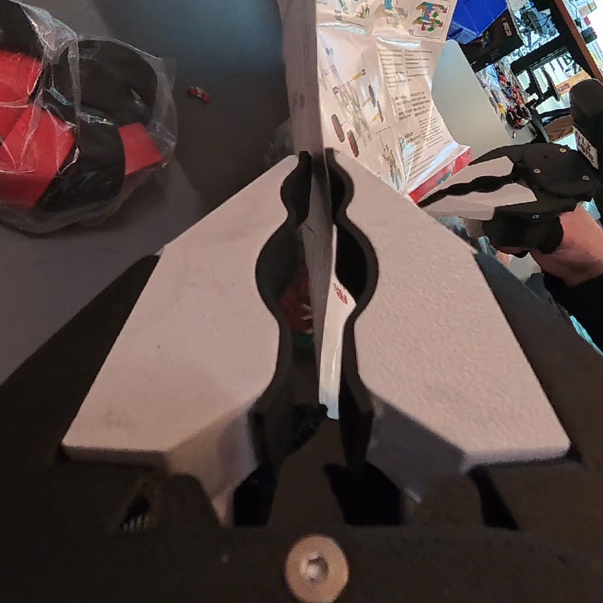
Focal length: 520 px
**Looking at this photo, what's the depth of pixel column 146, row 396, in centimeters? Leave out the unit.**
7.4

